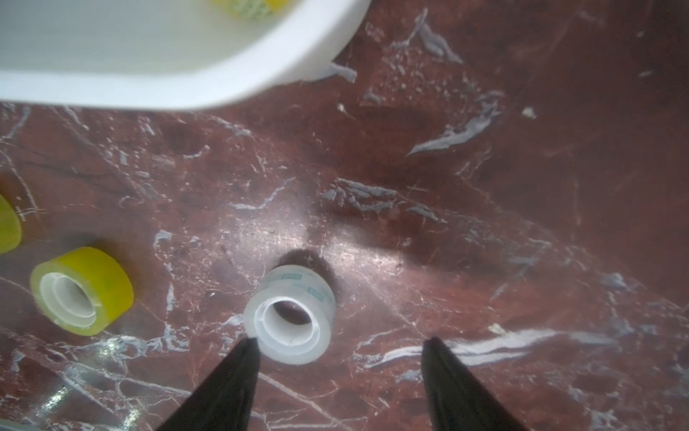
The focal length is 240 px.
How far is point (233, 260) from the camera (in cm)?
13.8
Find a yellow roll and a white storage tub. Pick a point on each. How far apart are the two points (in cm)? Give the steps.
Yellow roll: pixel (84, 273), depth ≈ 13.8 cm
White storage tub: pixel (206, 65), depth ≈ 4.3 cm
Gap across the image ≈ 13.4 cm
Depth gap = 13.8 − 4.3 = 9.5 cm
Distance = √(gap across the image² + depth gap²) = √(13.4² + 9.5²) = 16.4 cm
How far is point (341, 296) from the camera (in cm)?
13.6
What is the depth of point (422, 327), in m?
0.14
